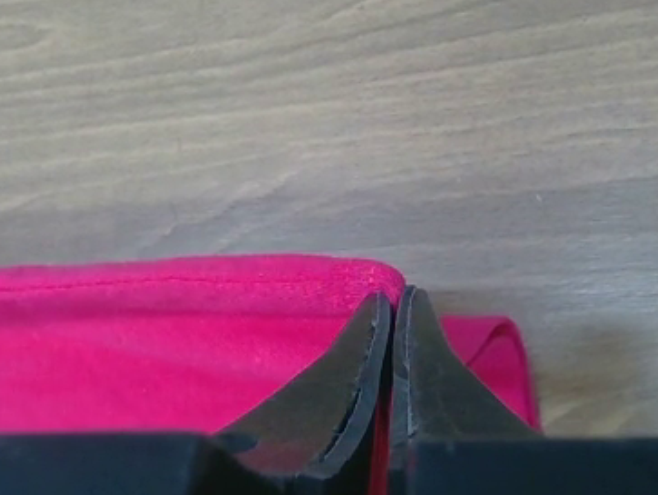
- How far does the camera sit from the surface at (434, 260)?
A: 238 mm
B: 127 mm
- A
- How far is the surface at (434, 260) away from the surface at (183, 278)?
A: 145 mm
B: 247 mm
C: 420 mm
D: 85 mm
- D
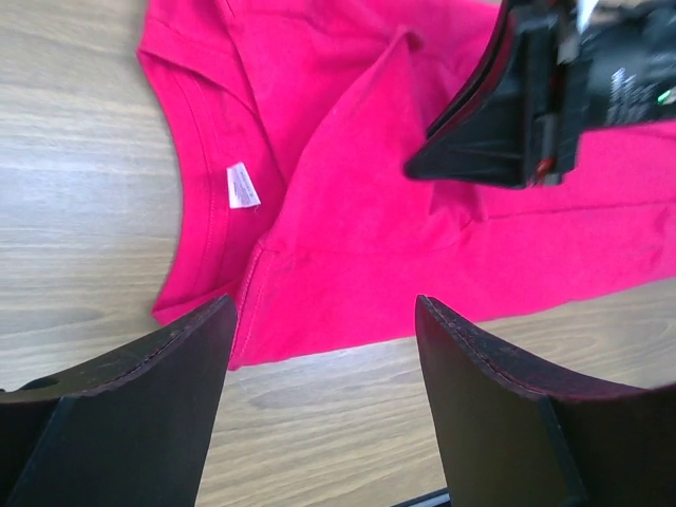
- How far does the camera sit from the surface at (513, 391)?
A: 69 mm
B: 37 mm
- A
- How far is the surface at (135, 330) away from the surface at (80, 343)?
A: 18 mm
B: 11 mm
C: 29 mm
- C
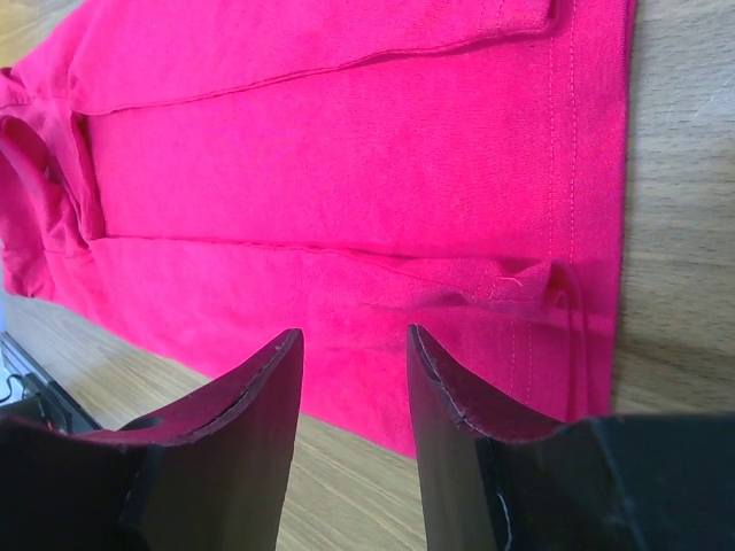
- How far does the camera sit from the surface at (258, 161)?
A: 341 mm
B: 171 mm
C: 483 mm
D: 242 mm
- D
- How far is the surface at (195, 175) away from the surface at (258, 161)?
A: 67 mm
B: 11 mm
C: 20 mm
D: 37 mm
- A
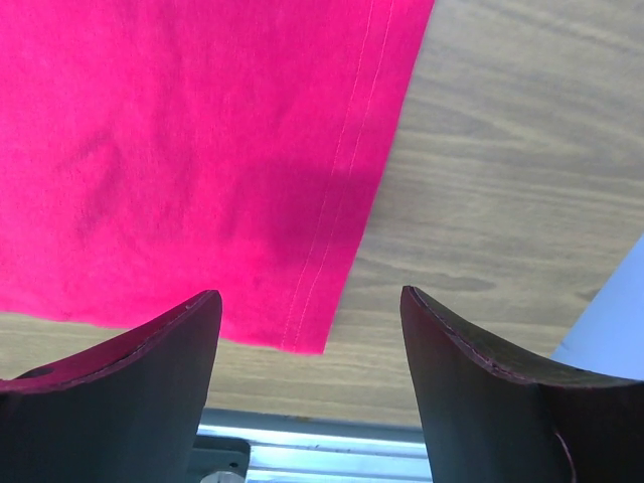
- How far does the camera sit from the surface at (370, 450)?
A: 282 mm
B: 148 mm
- A
- How far is the surface at (24, 134) away from the surface at (589, 375)?
A: 189 mm
B: 122 mm
- A
